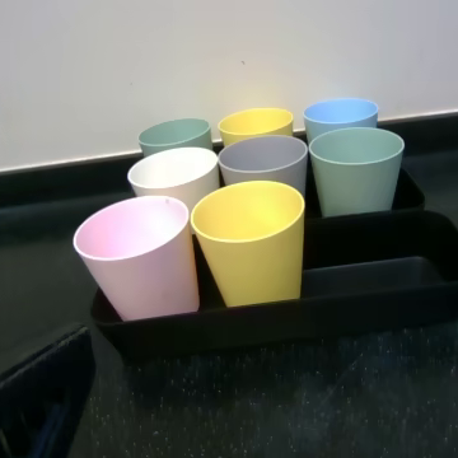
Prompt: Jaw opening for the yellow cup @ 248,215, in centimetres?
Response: About 6.4 centimetres

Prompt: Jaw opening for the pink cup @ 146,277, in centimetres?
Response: About 6.5 centimetres

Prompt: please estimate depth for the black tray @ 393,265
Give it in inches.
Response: About 13.1 inches

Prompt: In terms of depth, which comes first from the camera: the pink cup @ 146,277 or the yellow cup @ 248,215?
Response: The pink cup

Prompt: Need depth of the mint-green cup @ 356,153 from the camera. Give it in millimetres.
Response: About 371 millimetres

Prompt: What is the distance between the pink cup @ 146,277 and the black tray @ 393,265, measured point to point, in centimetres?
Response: About 19.3 centimetres

